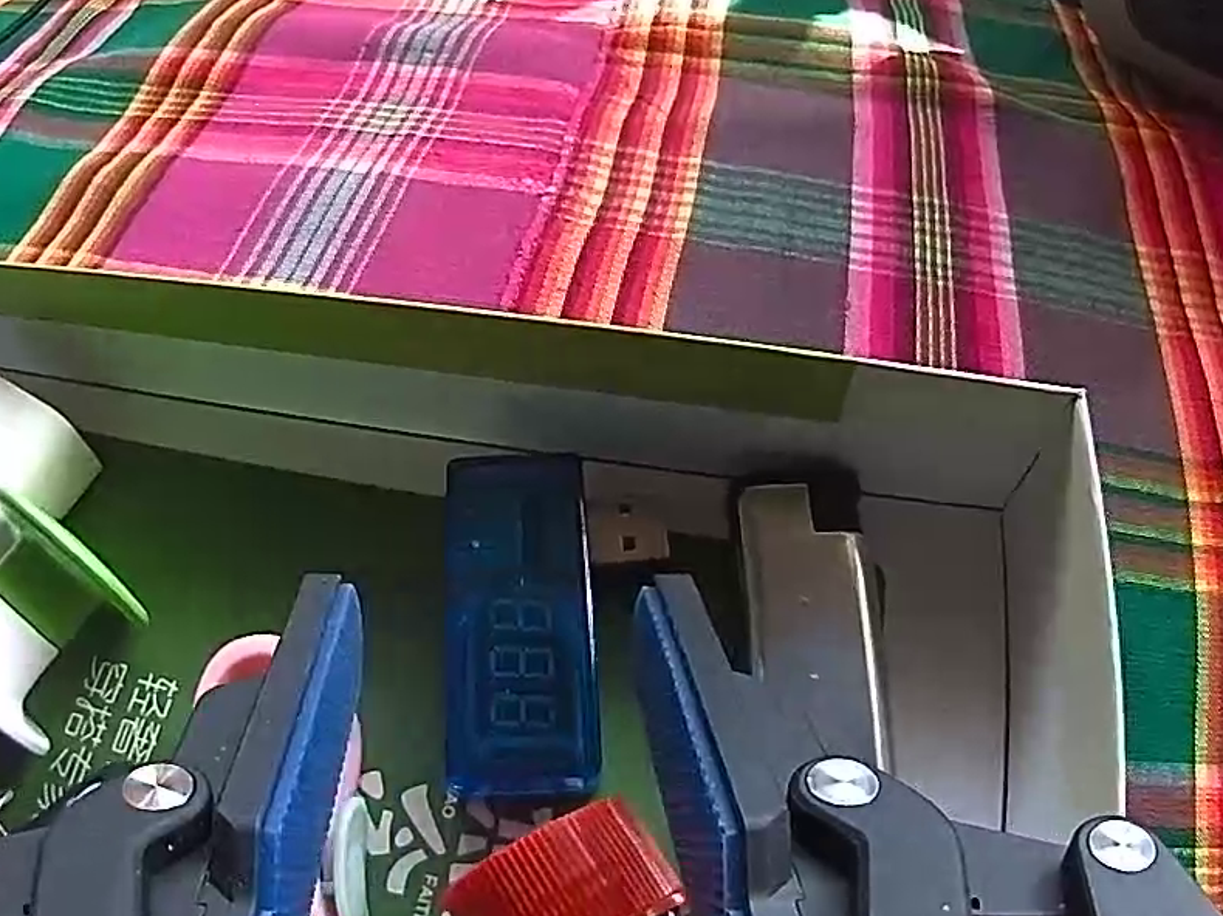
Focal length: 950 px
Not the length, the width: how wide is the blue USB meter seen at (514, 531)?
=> My estimate is 0.8 in.
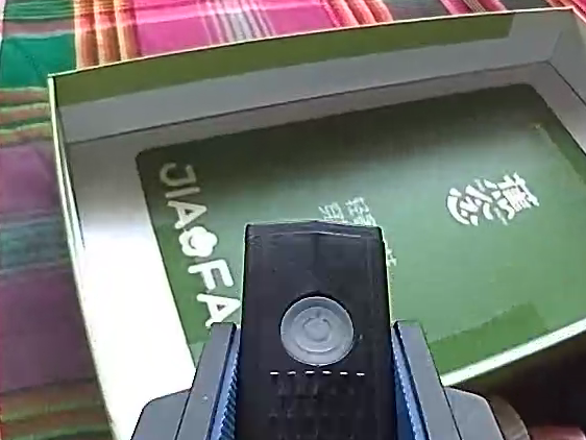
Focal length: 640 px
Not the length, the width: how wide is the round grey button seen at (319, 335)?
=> My estimate is 0.5 in.
